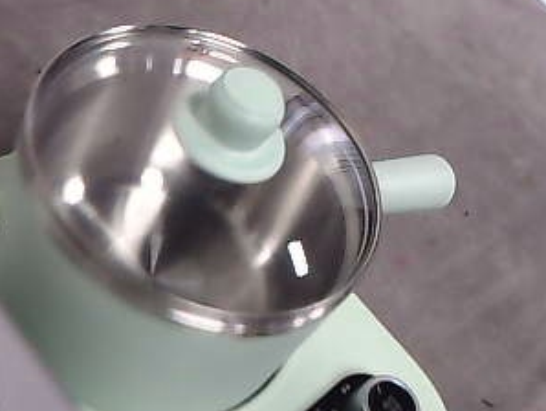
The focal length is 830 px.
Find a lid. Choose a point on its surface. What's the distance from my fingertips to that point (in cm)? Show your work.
Where the fingertips would meet: pixel (308, 377), depth ≈ 12.3 cm
Lid: pixel (200, 180), depth ≈ 33.4 cm
Ahead = object depth - fingertip depth = 33.4 - 12.3 = 21.1 cm
Right of the fingertips ≈ -4.2 cm
Down from the fingertips ≈ -2.8 cm
Total distance = √(ahead² + right² + down²) = √(21.1² + (-4.2)² + (-2.8)²) = 21.7 cm
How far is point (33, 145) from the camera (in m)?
0.317
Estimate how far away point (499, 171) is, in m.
0.689
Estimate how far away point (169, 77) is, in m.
0.375
